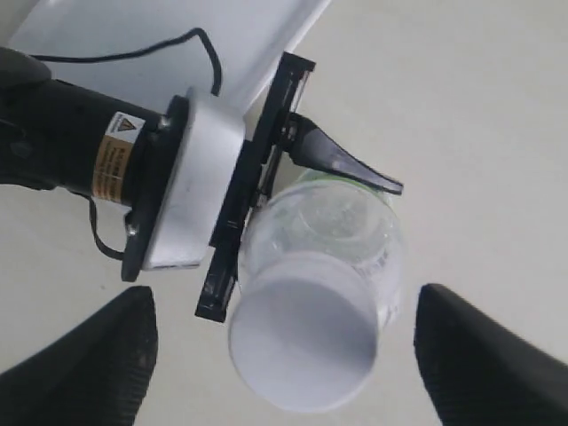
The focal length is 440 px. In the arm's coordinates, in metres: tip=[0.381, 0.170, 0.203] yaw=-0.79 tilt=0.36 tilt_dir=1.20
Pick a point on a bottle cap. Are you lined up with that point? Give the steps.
Bottle cap: at (303, 342)
Going straight down, the gripper lands at: (288, 318)
Offset right in the picture ≈ 0.004 m
Offset up in the picture ≈ -0.003 m
Picture right, in the arm's axes = (cos(yaw), sin(yaw)) = (cos(-0.79), sin(-0.79)) = (0.704, -0.710)
Picture up, in the arm's axes = (-sin(yaw), cos(yaw)) = (0.710, 0.704)
Move = offset right × picture right + offset up × picture up = 0.004 × (0.704, -0.710) + (-0.003) × (0.710, 0.704) = (0.001, -0.005) m
Goal = tip + move = (0.381, 0.170) + (0.001, -0.005) = (0.382, 0.165) m
Length of the move = √(0.001² + (-0.005)²) = 0.005 m
Lined up (within 0.02 m)? 0.005 < 0.02, so yes
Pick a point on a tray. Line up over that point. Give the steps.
Tray: at (177, 26)
Going straight down, the gripper lands at: (288, 318)
Offset right in the picture ≈ -0.123 m
Offset up in the picture ≈ 0.164 m
Picture right, in the arm's axes = (cos(yaw), sin(yaw)) = (cos(-0.79), sin(-0.79)) = (0.704, -0.710)
Picture up, in the arm's axes = (-sin(yaw), cos(yaw)) = (0.710, 0.704)
Move = offset right × picture right + offset up × picture up = -0.123 × (0.704, -0.710) + 0.164 × (0.710, 0.704) = (0.030, 0.203) m
Goal = tip + move = (0.381, 0.170) + (0.030, 0.203) = (0.411, 0.373) m
Length of the move = √(0.030² + 0.203²) = 0.205 m
Already lined up (within 0.02 m)? 0.205 ≥ 0.02, so no
